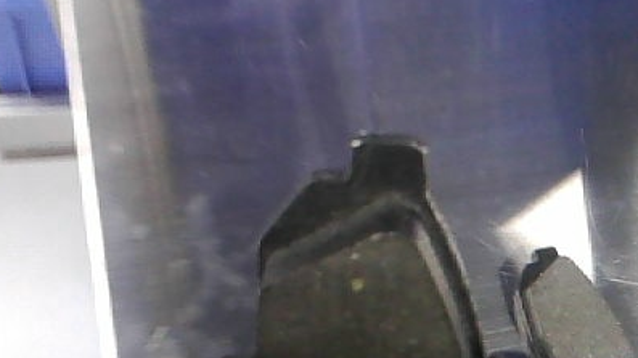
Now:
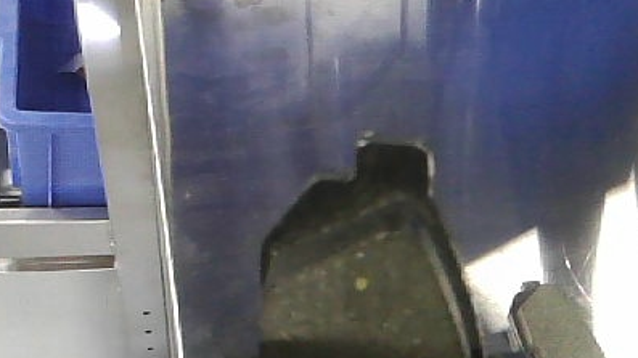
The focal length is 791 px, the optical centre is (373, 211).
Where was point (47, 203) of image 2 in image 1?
[25, 88]
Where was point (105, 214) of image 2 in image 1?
hidden
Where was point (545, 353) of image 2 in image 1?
[558, 349]
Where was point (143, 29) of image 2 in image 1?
out of view
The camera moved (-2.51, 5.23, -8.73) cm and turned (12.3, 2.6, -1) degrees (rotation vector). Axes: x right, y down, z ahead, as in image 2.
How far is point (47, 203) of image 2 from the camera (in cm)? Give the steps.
In image 1: (25, 88)
Lens distortion: small
Without the rotation = (25, 88) rotated by (-12.3, -2.6, 1) degrees = (-14, 252)
Parallax in x = -14 − 47 = -61 px
Pixels from centre = -14 − 373 = -387 px
Depth = (focal length × move right − pixels from centre × move ahead) / parallax = (791 × (-2.51) − (-387) × (-8.73)) / (-61) = (-1985.41 − 3378.51) / (-61) = -5363.92 / (-61) = 87.9 cm
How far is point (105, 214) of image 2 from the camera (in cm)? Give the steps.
In image 1: hidden, so can't triangulate
Estimated depth ≈ 90.1 cm
